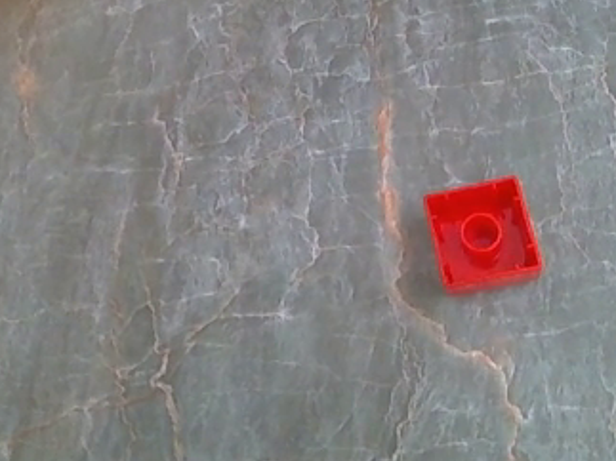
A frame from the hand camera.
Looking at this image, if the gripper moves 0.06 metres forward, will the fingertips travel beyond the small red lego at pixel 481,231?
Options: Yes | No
No

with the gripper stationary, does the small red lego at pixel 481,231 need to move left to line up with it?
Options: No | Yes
Yes

